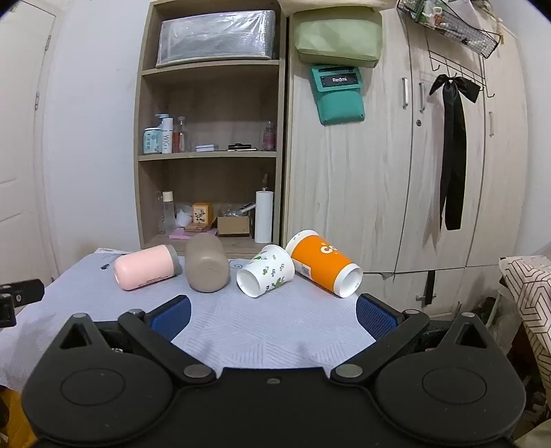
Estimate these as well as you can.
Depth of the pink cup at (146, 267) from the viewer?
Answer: 40.2 centimetres.
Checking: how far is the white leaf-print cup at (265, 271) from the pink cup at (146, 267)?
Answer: 20.4 centimetres.
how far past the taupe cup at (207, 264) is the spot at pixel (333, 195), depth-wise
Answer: 33.1 centimetres.
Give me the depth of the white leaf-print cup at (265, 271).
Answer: 40.3 centimetres.
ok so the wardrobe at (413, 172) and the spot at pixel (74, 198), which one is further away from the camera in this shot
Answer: The spot at pixel (74, 198).
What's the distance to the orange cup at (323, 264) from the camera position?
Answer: 43.0 centimetres.
